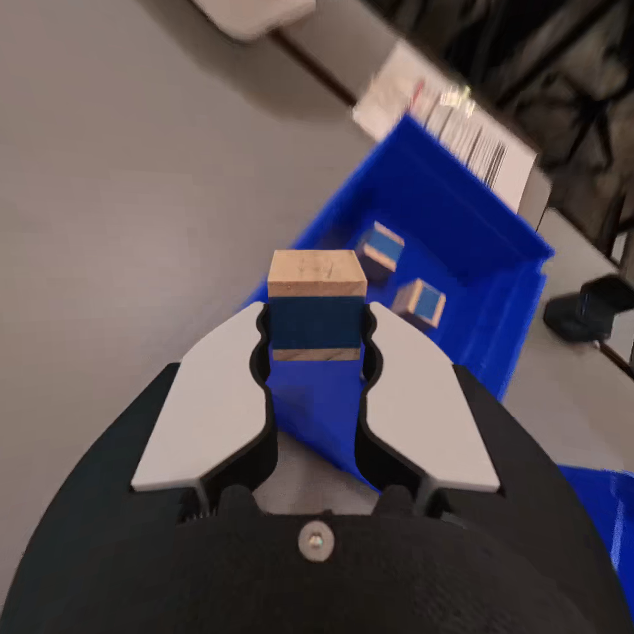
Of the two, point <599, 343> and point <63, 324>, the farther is point <599, 343>.
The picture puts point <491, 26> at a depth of 1409 millimetres.
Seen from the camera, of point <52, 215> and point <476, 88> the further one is point <476, 88>.
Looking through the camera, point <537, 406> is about 442 millimetres away.
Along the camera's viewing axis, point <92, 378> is 252 millimetres out.
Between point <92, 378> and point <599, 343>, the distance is 715 millimetres.
